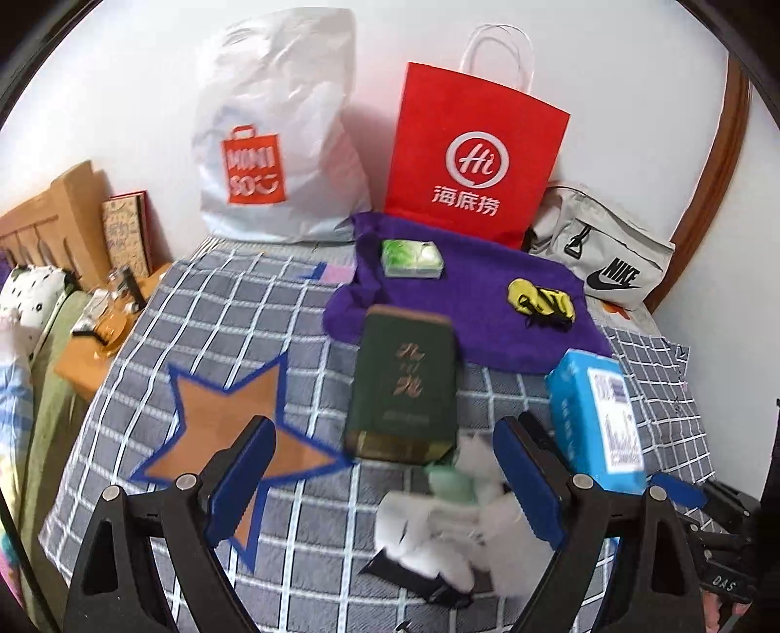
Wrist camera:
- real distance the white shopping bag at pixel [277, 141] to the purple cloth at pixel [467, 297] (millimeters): 299
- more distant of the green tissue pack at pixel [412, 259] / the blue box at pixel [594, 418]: green tissue pack
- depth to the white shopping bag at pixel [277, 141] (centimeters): 25.5
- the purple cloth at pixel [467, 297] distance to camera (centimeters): 37.9
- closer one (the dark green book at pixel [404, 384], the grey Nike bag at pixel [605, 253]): dark green book
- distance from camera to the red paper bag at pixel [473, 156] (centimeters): 33.1
